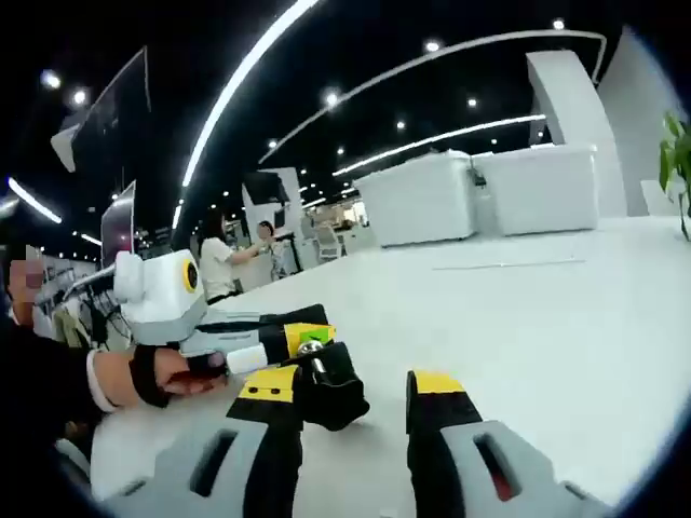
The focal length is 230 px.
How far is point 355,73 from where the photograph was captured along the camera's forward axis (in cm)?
234.5

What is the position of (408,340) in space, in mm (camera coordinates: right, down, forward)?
(50, 76, 201)

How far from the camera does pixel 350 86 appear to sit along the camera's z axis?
262.3cm

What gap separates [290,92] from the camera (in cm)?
247.5

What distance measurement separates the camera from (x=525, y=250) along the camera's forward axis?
0.381 m

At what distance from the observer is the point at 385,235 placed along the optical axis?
2.772 ft

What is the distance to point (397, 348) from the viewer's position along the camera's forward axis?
0.192 metres

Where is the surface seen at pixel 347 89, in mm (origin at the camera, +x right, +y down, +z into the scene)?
(-125, -2517, 2660)

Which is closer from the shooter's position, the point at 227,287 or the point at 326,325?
the point at 326,325

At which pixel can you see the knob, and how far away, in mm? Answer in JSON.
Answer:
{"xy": [329, 395], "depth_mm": 92}

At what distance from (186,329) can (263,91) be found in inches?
132.70

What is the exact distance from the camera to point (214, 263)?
1.369 m

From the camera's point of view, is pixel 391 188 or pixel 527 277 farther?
pixel 391 188

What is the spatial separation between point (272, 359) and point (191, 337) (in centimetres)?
6.8

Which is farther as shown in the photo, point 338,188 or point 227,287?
point 338,188

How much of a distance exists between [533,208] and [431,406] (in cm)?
65.0

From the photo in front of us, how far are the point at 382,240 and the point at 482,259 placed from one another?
484 mm

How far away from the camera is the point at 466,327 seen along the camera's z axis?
192 millimetres
